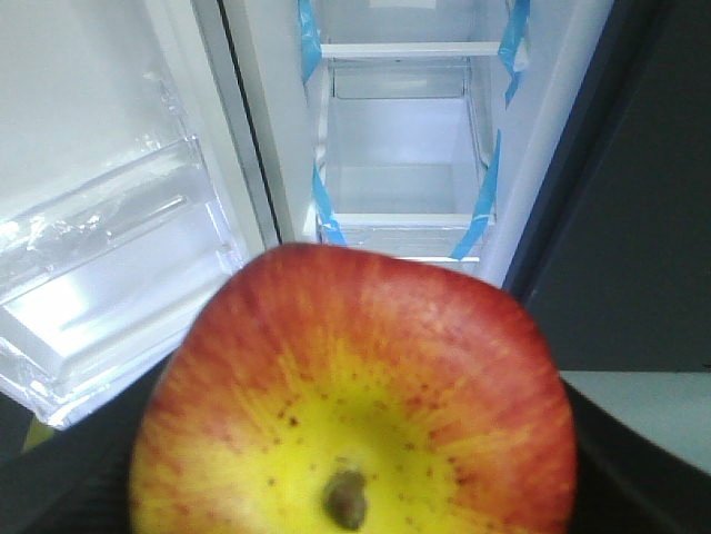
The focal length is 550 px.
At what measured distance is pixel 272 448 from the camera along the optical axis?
0.075 metres

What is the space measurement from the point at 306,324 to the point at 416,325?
1.6cm

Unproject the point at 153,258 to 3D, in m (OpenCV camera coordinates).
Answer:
(-0.244, 0.012, 0.664)

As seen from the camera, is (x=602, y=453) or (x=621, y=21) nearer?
(x=602, y=453)

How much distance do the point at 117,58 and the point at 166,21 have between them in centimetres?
6.0

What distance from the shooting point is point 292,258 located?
87mm

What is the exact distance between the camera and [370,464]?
0.077 metres

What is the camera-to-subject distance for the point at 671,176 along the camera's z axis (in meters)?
0.644

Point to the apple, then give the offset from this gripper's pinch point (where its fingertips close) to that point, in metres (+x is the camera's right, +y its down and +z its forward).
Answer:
(357, 388), offset (0.000, -0.010, -0.042)

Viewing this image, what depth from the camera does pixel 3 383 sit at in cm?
62.4

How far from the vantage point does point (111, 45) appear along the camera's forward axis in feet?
1.464

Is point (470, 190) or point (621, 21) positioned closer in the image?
point (621, 21)

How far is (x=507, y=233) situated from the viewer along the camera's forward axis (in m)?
0.895

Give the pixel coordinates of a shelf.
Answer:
[407, 51]

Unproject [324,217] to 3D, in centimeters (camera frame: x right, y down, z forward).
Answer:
(-5.2, -5.3, 92.0)

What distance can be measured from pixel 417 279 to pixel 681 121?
60.9 cm

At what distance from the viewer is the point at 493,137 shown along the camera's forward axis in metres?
0.930

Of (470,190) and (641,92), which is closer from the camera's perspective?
(641,92)

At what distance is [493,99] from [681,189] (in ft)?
1.163

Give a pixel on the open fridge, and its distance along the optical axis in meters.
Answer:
[400, 134], 1.223 meters
